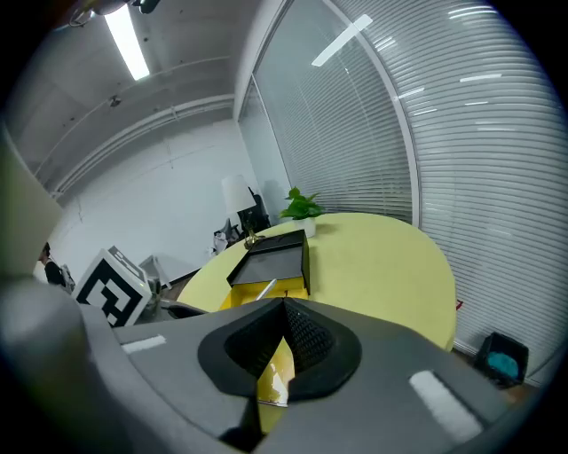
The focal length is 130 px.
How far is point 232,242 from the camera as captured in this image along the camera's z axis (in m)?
2.179

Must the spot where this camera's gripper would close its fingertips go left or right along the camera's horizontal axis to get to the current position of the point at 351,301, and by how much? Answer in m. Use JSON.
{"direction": "right", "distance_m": 0.149}

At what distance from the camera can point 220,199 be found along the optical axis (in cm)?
229.2

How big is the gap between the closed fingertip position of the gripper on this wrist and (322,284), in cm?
25.8

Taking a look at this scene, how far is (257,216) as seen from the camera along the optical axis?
91.63 inches

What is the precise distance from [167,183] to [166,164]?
14.52 inches

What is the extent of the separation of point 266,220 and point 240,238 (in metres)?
0.544

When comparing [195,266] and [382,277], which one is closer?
[382,277]

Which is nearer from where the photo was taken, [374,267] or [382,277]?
[382,277]

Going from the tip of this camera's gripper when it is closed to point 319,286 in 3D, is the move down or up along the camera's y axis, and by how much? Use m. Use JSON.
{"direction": "down", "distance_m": 0.095}

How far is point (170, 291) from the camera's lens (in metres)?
1.893

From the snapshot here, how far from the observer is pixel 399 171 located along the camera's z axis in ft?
1.538

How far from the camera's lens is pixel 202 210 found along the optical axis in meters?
2.207

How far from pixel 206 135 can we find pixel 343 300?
3.038 m

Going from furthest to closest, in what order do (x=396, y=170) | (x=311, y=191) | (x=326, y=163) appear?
(x=311, y=191), (x=326, y=163), (x=396, y=170)

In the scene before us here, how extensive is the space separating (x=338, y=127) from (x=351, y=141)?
11.9 centimetres

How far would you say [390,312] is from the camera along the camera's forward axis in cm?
18.5

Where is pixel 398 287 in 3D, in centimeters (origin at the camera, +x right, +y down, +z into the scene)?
(24.6, 12.7, 22.3)

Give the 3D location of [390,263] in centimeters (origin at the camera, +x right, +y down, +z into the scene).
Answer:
(28.2, 9.3, 29.6)

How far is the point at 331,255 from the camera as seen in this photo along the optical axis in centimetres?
42.8

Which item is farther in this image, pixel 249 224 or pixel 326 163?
pixel 326 163

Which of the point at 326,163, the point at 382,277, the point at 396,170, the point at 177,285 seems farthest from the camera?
the point at 177,285

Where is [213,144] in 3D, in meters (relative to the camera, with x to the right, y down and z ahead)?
(-1.310, -1.582, 2.082)

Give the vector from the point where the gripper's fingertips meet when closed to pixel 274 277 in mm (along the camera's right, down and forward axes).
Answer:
(-15, 65, 209)

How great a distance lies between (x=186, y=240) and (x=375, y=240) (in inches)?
108.21

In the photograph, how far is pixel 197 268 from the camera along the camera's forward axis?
2.294 metres

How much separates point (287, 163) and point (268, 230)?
769mm
